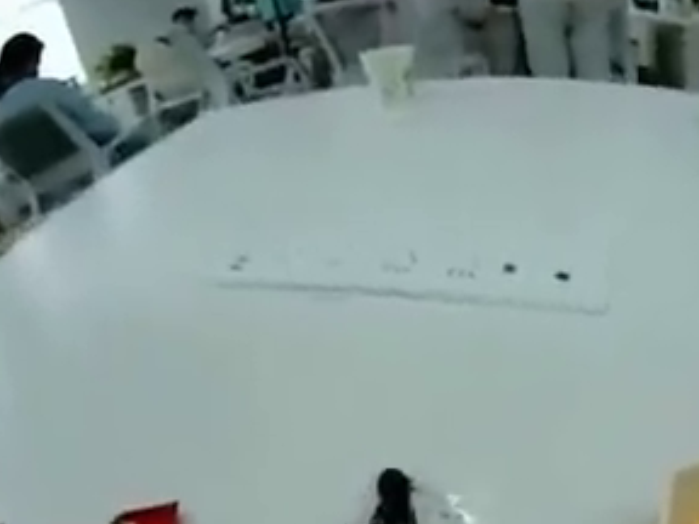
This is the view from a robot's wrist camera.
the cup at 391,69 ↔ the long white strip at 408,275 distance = 47.1 centimetres
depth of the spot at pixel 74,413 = 29.4 centimetres
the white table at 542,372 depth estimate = 24.3 centimetres
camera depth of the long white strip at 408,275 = 34.0 centimetres
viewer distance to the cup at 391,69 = 71.0 centimetres
